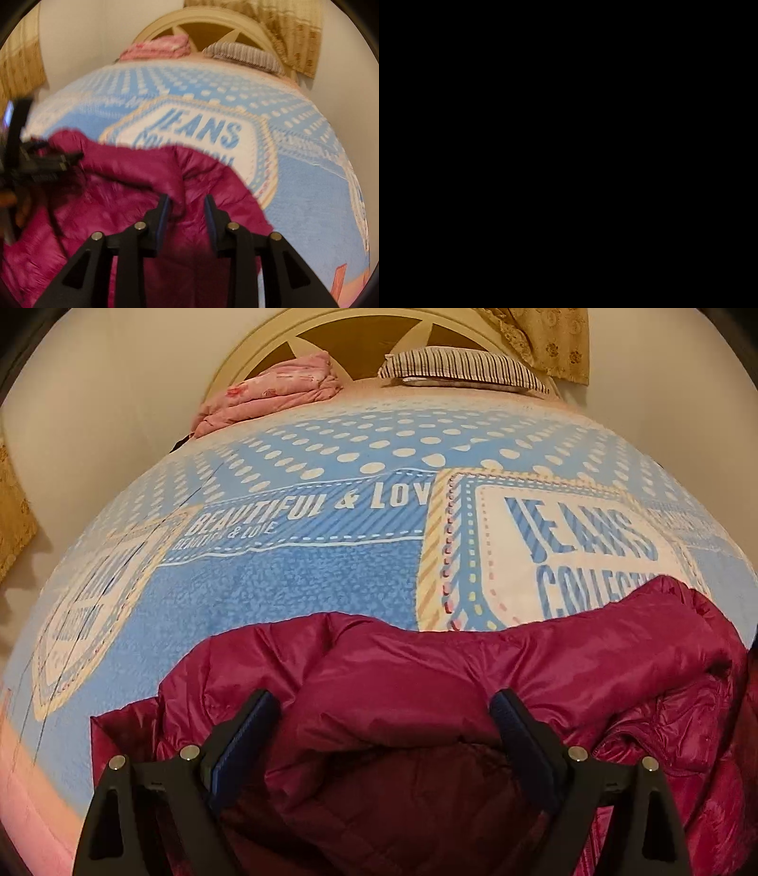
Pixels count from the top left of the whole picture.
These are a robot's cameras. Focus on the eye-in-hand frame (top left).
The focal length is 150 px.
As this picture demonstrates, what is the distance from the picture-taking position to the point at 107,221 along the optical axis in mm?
133

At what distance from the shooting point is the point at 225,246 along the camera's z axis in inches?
2.51

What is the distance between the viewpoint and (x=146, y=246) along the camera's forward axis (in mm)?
64

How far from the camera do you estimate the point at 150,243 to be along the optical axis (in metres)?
0.066

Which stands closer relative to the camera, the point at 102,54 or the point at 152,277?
the point at 152,277

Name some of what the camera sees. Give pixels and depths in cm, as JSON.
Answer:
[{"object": "bedspread", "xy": [296, 177], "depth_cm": 20.1}, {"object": "jacket", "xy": [119, 213], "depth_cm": 14.4}]

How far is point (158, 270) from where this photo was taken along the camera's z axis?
0.098 metres

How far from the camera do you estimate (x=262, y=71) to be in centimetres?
80.0

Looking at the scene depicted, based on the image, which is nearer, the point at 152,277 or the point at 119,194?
the point at 152,277

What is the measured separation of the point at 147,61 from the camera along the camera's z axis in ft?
2.688

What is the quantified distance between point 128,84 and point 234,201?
527mm

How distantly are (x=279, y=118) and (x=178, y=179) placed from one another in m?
0.355

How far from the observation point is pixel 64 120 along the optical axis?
312 mm

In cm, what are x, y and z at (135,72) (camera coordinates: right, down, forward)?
(-24.9, -44.4, 59.5)

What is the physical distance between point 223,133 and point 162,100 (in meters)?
0.189

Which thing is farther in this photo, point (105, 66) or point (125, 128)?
point (105, 66)

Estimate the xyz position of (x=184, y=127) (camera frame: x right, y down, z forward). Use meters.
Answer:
(-0.002, -0.067, 0.277)

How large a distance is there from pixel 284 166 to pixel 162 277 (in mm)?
249
